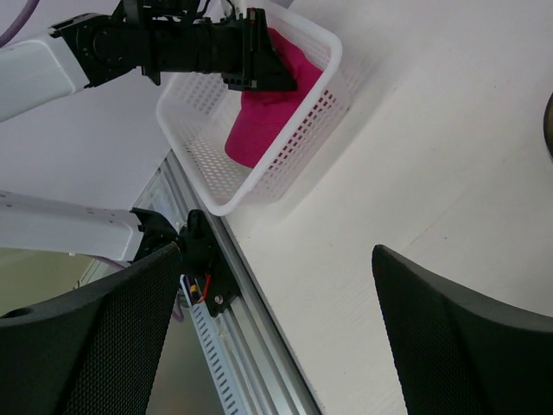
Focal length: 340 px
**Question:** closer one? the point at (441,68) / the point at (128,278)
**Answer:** It looks like the point at (128,278) is nearer.

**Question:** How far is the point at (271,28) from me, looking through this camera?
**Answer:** Around 0.493m.

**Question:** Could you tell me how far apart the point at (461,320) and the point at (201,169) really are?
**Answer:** Looks like 0.481m.

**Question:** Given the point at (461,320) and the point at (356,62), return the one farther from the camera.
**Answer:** Looks like the point at (356,62).

